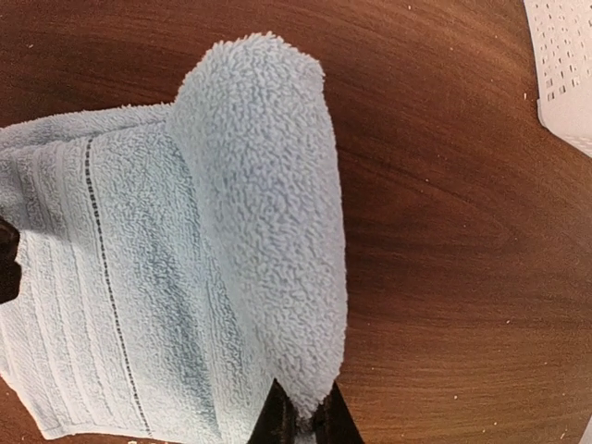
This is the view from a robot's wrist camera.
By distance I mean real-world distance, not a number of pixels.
Tell me the distance between the spot at (x=332, y=62) and the spot at (x=280, y=251).
~121 millimetres.
distance camera the spot at (x=332, y=62)
~153 millimetres.
Depth of the spot at (x=371, y=84) from the viewer?
~156 millimetres.
Not the pixel distance, the real one: how far is the spot at (x=371, y=84) from the spot at (x=410, y=361)?
~155 millimetres.
What's nearer the camera in this picture, the spot at (x=303, y=26) or the spot at (x=166, y=266)?
The spot at (x=166, y=266).
How far from the camera would you say the spot at (x=410, y=361) is?
~158 millimetres.
what is distance between the spot at (x=362, y=125) and the spot at (x=303, y=26)
~65 millimetres.
